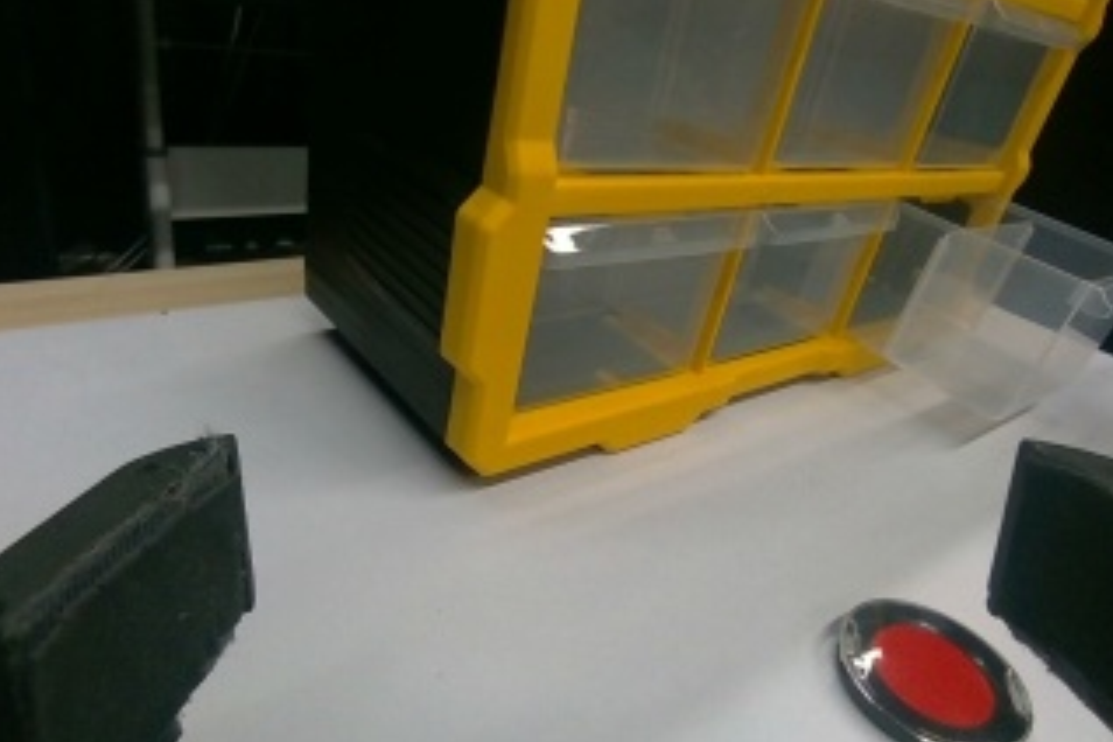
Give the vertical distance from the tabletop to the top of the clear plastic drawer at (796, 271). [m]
about 0.102 metres
